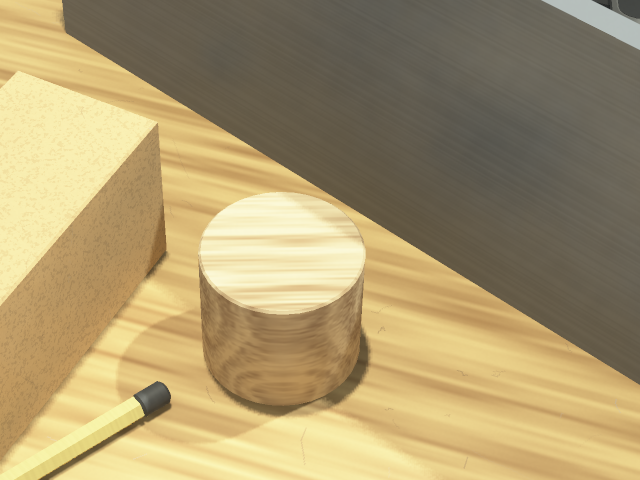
How far is the cylinder at (281, 297) located from point (134, 73)?
A. 0.325 m
B. 0.230 m
C. 0.114 m
D. 0.162 m
D
How far is point (86, 461) located from point (421, 218)?
A. 0.067 m
B. 0.134 m
C. 0.268 m
B
How far is point (435, 379) located from point (100, 218)?
A. 0.066 m
B. 0.335 m
C. 0.114 m
D. 0.195 m
C
How far is point (265, 282) located from point (367, 226)?
A. 0.371 m
B. 0.085 m
C. 0.177 m
B
Compute the depth of point (421, 218) in camera coordinates.
A. 0.248 m
B. 1.071 m
C. 0.516 m
D. 2.224 m
C
I'd like the distance from the camera to the cylinder at (281, 297).
A. 0.452 m
B. 0.899 m
A
